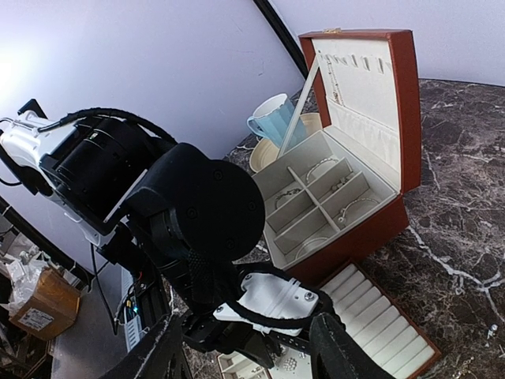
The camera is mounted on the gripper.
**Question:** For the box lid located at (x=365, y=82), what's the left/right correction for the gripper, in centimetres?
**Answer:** right: 14.3

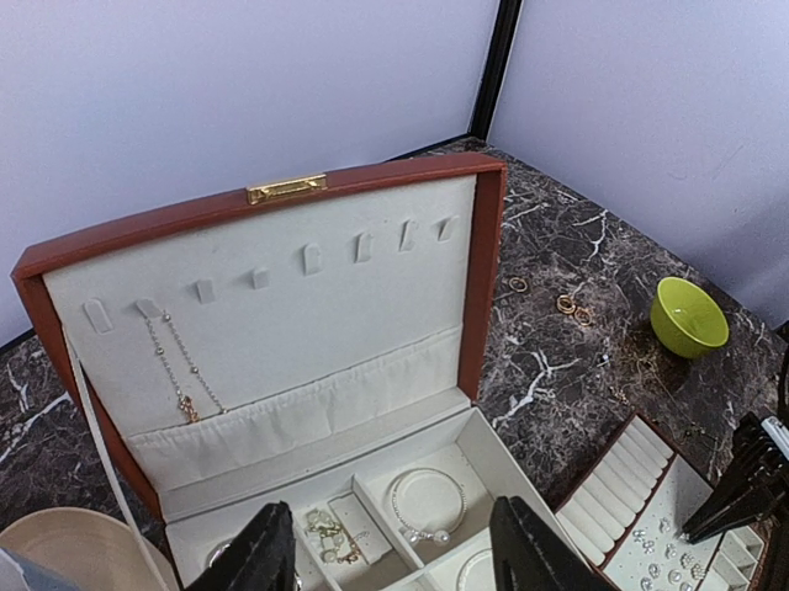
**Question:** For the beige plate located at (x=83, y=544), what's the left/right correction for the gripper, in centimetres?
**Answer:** left: 22.1

